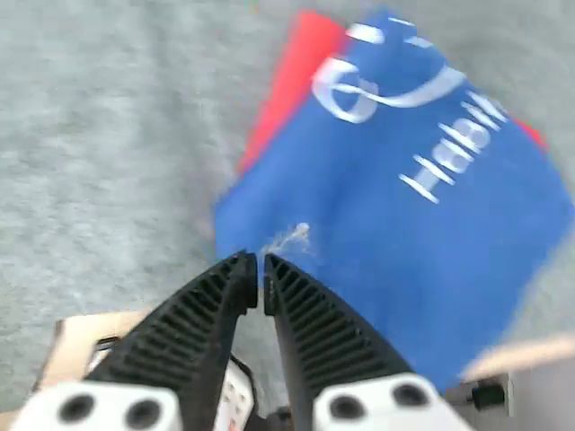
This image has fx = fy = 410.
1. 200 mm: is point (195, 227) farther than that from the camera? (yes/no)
yes
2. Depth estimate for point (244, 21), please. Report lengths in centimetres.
Looks like 22.8 cm.
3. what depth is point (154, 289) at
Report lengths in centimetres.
Approximately 25.1 cm.
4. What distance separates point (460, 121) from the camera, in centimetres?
Looks like 22.9 cm.
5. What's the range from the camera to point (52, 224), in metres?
Point (52, 224) sits about 0.241 m away.
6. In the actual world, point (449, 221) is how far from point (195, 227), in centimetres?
That's roughly 15.0 cm.
